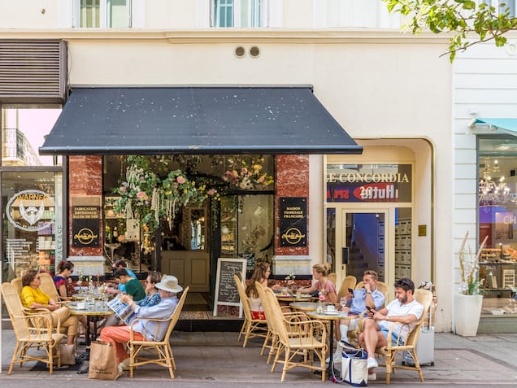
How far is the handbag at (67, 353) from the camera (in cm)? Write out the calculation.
Edges: (67, 344), (67, 365)
Actual span ~ 27.8 cm
Span in the image = 365 - 344 = 21 px
Focal length ~ 570 px
Distance = focal length * actual span / span in the image = 570 * 27.8 / 21 = 754.6 cm
